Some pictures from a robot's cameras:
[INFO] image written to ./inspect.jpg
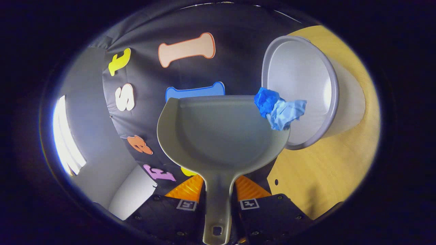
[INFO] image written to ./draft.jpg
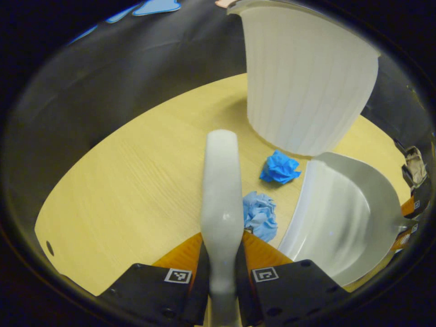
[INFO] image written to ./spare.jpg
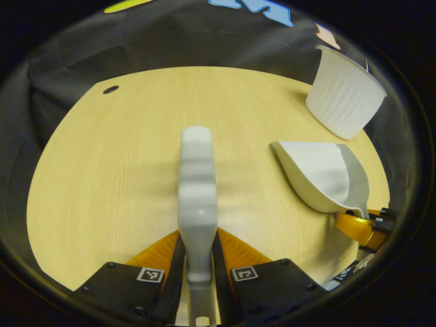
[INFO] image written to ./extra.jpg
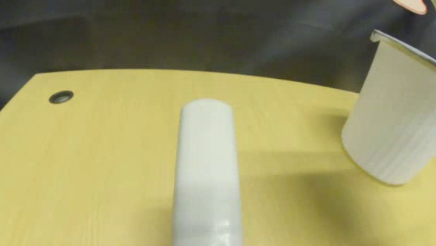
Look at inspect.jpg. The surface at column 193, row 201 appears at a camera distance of 63 millimeters.
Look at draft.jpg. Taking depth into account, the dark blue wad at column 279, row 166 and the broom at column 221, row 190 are 83 millimeters apart.
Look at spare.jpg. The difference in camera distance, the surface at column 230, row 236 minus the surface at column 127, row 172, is -72 millimeters.
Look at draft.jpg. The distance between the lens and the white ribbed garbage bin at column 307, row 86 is 119 millimeters.
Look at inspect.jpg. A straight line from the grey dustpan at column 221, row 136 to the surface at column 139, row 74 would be 609 millimeters long.
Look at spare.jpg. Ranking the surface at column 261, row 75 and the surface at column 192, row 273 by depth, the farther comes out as the surface at column 261, row 75.
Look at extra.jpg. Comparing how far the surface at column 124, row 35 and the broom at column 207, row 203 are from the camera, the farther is the surface at column 124, row 35.
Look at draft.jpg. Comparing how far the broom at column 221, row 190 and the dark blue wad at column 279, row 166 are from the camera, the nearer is the broom.
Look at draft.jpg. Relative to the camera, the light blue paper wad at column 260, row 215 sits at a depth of 148 millimeters.
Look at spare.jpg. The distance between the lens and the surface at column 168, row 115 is 273 millimeters.
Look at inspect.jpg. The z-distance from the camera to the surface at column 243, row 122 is 169 millimeters.
